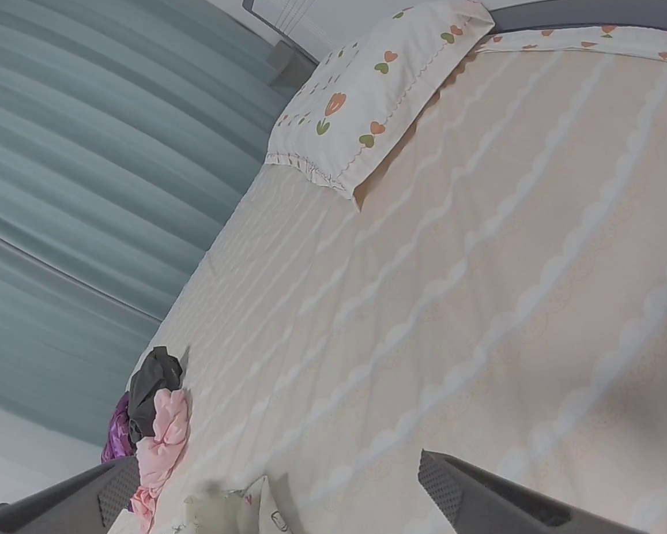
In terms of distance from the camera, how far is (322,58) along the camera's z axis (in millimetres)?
1036

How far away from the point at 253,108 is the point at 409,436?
159.3 centimetres

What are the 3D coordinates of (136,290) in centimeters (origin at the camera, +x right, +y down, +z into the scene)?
(-116.5, 11.2, 152.6)

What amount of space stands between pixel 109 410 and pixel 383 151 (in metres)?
2.614

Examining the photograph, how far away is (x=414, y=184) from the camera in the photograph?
38.5 cm

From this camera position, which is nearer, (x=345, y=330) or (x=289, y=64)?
(x=345, y=330)

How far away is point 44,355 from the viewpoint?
140.0 cm

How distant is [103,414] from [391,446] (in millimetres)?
2650

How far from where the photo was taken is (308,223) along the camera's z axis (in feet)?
1.862

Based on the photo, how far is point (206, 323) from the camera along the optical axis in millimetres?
763

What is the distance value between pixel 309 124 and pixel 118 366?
205.6 centimetres

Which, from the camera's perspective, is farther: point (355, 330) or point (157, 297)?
point (157, 297)

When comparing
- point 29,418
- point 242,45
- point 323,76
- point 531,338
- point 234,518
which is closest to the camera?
point 531,338

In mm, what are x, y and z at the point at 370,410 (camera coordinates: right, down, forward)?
(37, 128, 254)

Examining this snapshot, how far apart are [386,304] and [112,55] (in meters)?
1.673

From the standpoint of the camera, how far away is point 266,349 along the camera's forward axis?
17.45 inches

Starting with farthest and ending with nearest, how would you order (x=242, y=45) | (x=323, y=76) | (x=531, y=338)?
(x=242, y=45)
(x=323, y=76)
(x=531, y=338)

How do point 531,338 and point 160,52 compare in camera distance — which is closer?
point 531,338

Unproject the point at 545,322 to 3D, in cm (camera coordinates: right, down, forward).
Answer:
(15.0, 3.3, 19.1)

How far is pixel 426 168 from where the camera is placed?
0.383 meters

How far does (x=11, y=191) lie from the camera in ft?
3.350

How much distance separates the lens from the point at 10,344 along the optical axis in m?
1.263

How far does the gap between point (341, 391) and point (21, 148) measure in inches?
74.20
